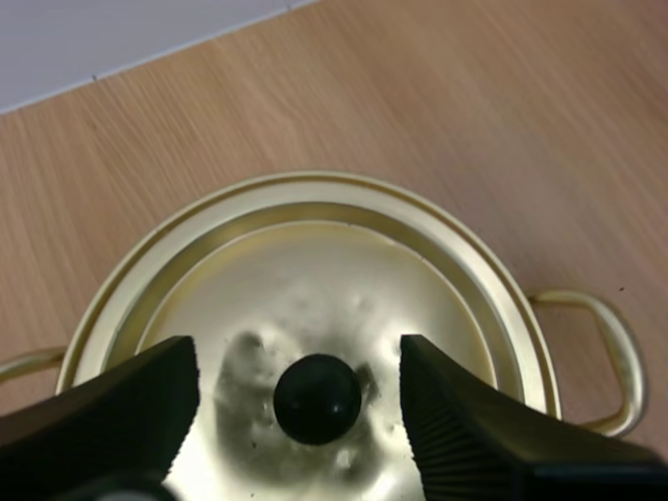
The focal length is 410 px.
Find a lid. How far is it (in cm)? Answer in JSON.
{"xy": [279, 270], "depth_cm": 15.6}
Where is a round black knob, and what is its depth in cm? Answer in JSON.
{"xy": [316, 394], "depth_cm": 11.5}
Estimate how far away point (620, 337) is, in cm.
12.8
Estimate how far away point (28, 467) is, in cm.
6.1
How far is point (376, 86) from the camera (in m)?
0.27
